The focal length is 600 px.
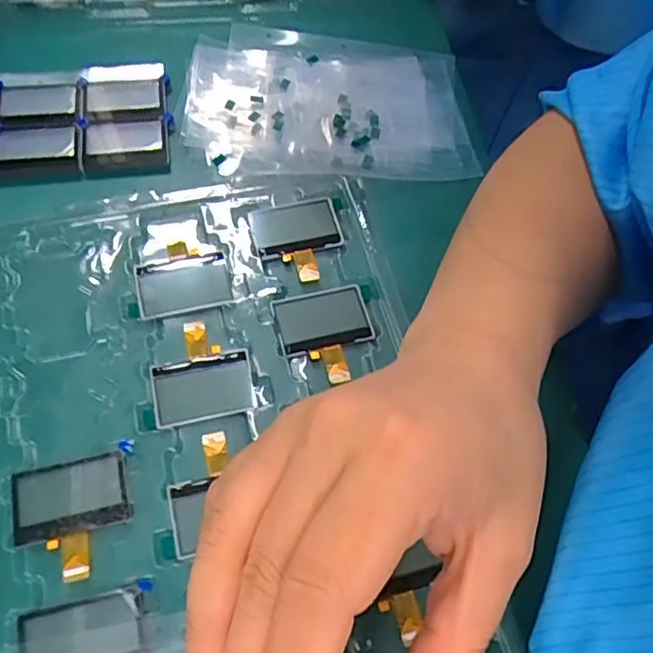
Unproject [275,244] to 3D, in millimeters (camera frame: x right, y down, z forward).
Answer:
(-27, -43, 316)

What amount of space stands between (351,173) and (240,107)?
3.04 inches

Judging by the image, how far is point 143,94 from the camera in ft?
1.151

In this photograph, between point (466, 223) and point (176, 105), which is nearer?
point (466, 223)

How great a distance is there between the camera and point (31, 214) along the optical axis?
313 mm

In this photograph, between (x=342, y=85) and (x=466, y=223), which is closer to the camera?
(x=466, y=223)

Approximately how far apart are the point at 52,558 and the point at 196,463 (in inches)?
2.64

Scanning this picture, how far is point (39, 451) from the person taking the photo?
26.2 cm

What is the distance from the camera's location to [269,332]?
0.969 feet

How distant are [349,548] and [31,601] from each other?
16.8 cm

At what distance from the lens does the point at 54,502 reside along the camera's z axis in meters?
0.253

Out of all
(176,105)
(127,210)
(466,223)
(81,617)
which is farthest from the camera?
(176,105)

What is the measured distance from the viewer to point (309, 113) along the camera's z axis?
1.165 feet

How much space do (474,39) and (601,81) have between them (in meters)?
0.241

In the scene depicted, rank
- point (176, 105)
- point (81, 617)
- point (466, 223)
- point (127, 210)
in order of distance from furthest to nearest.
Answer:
point (176, 105) → point (127, 210) → point (466, 223) → point (81, 617)

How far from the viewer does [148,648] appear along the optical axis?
0.762 feet

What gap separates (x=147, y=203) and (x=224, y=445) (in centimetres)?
13.8

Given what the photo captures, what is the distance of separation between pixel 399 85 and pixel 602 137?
141mm

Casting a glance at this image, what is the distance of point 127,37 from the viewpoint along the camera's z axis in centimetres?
37.2

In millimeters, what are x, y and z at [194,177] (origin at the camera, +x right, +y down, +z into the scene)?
(-74, -83, 335)

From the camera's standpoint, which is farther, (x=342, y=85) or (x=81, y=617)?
(x=342, y=85)

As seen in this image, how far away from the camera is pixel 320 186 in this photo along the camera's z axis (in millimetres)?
330

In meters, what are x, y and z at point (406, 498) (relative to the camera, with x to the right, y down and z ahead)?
(0.018, 0.040, 0.142)
